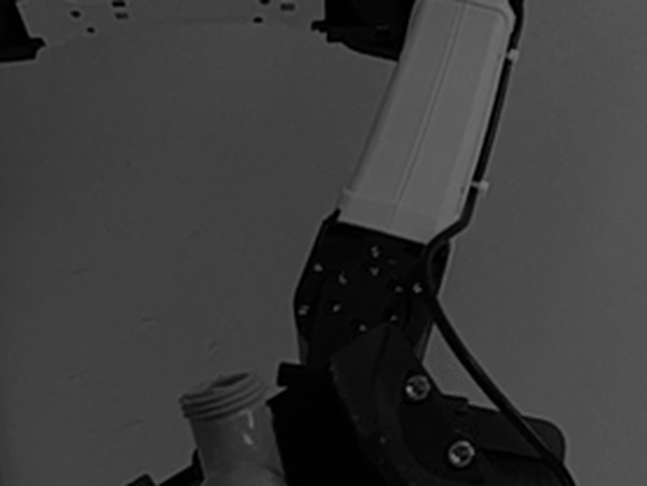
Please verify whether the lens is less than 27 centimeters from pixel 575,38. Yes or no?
No
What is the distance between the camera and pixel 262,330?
Depth: 76.7 centimeters.
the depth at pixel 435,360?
Maybe 76.9 centimeters.
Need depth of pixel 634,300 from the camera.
It's about 73.7 centimeters away.
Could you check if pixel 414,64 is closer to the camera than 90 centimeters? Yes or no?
Yes
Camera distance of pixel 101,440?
Somewhere near 81.4 centimeters.
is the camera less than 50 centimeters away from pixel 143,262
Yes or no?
No
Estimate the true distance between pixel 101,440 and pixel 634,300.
The distance is about 56.3 centimeters.
